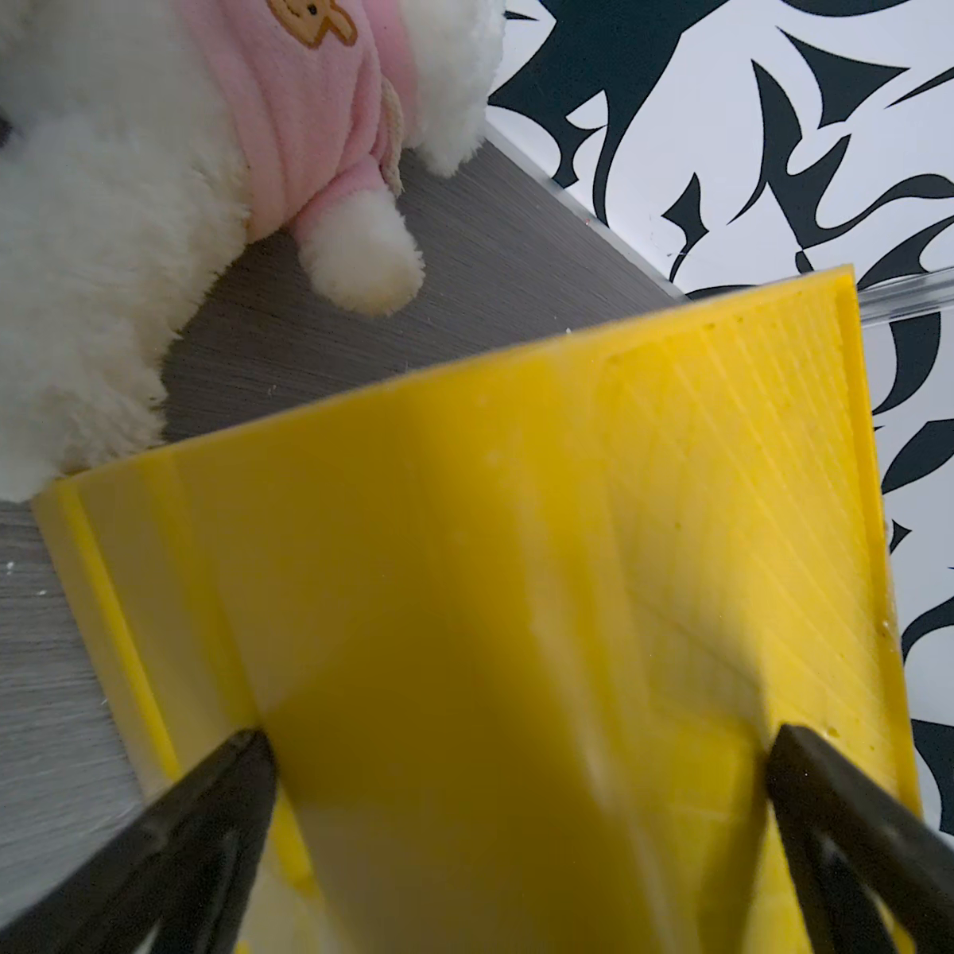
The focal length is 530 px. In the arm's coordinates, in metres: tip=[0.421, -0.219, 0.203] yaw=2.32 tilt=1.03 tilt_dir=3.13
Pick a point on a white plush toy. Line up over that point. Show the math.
White plush toy: pixel (207, 124)
Where the gripper would land: (511, 760)
Error right in the picture ≈ -0.033 m
Error up in the picture ≈ 0.156 m
Picture right, in the arm's axes = (cos(yaw), sin(yaw)) = (cos(2.32), sin(2.32)) = (-0.681, 0.732)
Picture up, in the arm's axes = (-sin(yaw), cos(yaw)) = (-0.732, -0.681)
Move = error right × picture right + error up × picture up = -0.033 × (-0.681, 0.732) + 0.156 × (-0.732, -0.681) = (-0.092, -0.130) m
New position = tip + move = (0.421, -0.219) + (-0.092, -0.130) = (0.329, -0.349) m
Length of the move = √((-0.092)² + (-0.130)²) = 0.159 m
Already lined up (within 0.02 m)? 0.159 ≥ 0.02, so no
